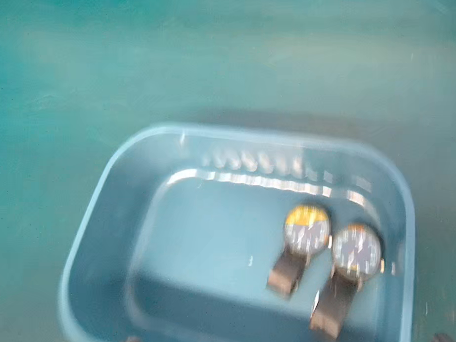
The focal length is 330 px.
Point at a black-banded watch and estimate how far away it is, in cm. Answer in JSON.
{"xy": [308, 219], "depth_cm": 28.7}
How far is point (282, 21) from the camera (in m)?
0.405
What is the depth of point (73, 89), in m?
0.421
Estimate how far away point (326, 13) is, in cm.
39.8
